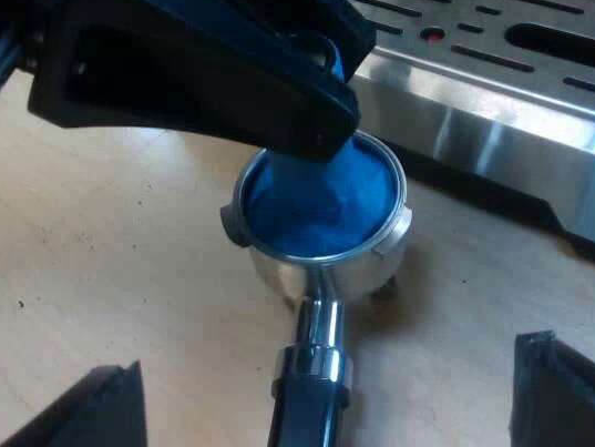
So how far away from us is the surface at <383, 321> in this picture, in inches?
10.5

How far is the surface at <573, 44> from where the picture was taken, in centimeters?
28.3

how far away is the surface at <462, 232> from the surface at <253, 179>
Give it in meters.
0.102

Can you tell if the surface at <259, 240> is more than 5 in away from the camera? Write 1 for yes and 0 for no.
1

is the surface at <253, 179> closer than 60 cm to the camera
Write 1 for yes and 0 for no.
1

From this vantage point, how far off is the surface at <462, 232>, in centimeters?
29.2

